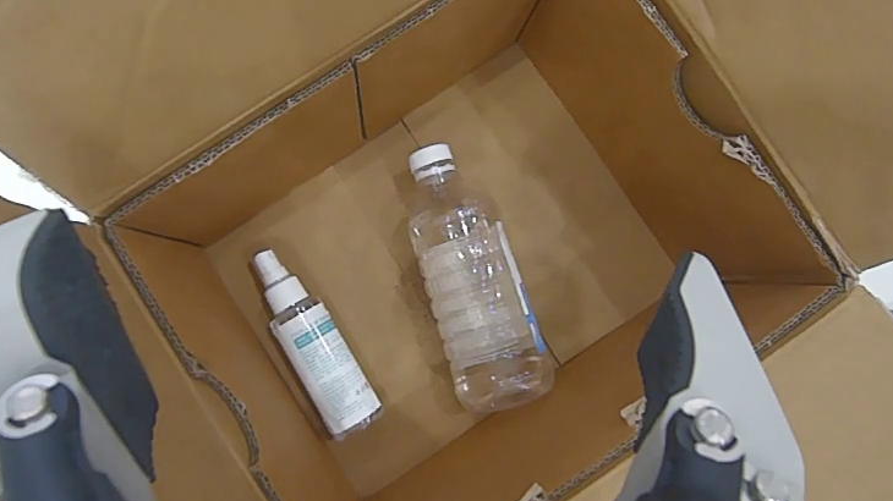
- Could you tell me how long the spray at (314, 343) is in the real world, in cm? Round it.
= 14
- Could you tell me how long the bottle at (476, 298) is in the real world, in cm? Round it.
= 18
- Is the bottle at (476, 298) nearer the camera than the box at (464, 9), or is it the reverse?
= box
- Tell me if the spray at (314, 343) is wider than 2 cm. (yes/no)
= Yes.
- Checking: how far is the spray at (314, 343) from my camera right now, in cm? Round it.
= 39
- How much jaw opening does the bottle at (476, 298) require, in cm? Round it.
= 7
